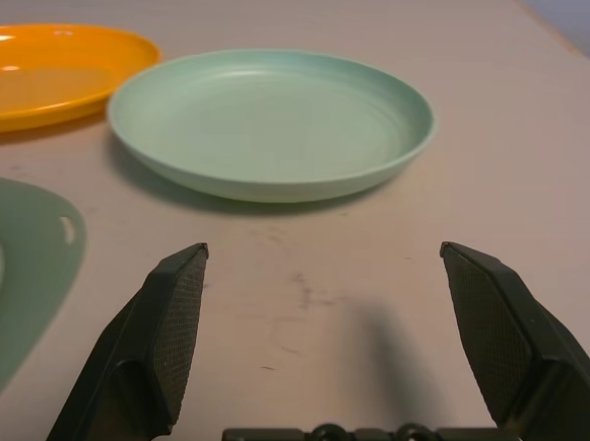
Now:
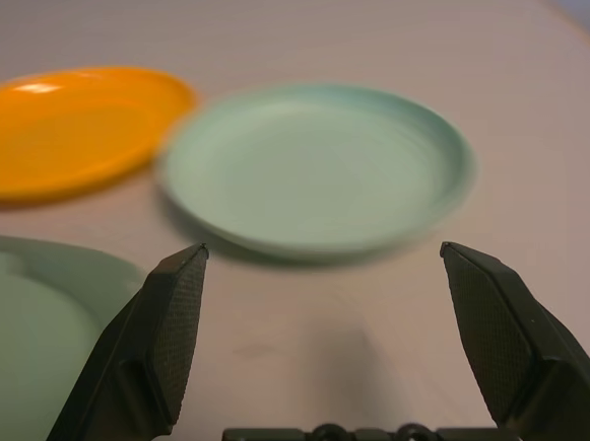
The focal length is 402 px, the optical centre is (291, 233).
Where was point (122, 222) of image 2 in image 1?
[66, 162]
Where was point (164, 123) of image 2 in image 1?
[125, 76]
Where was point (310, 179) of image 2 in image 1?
[268, 133]
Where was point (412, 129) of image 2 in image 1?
[378, 94]
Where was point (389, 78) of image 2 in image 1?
[362, 54]
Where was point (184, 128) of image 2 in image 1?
[143, 77]
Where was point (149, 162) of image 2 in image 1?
[104, 110]
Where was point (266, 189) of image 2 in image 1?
[222, 138]
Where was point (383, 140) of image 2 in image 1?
[347, 103]
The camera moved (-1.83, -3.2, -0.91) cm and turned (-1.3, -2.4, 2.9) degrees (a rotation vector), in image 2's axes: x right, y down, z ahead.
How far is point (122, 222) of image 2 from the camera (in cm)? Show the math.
Match in image 1: (66, 162)
Lens distortion: small
With the camera's turn undone = (66, 162) rotated by (1.3, 2.4, -2.9) degrees = (83, 165)
Parallax in y = 165 − 222 = -57 px
Pixels from centre = 165 − 233 = -68 px
Depth = (focal length × move down − pixels from centre × move ahead) ÷ parallax = (402 × (-3.2) − (-68) × (-0.91)) ÷ (-57) = (-1286.4 − 61.88) ÷ (-57) = -1348.28 ÷ (-57) = 23.7 cm
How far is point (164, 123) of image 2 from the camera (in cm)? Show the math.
Match in image 1: (125, 76)
Lens distortion: small
With the camera's turn undone = (125, 76) rotated by (1.3, 2.4, -2.9) degrees = (135, 76)
Parallax in y = 76 − 123 = -47 px
Pixels from centre = 76 − 233 = -157 px
Depth = (focal length × move down − pixels from centre × move ahead) ÷ parallax = (402 × (-3.2) − (-157) × (-0.91)) ÷ (-47) = (-1286.4 − 142.87) ÷ (-47) = -1429.27 ÷ (-47) = 30.4 cm
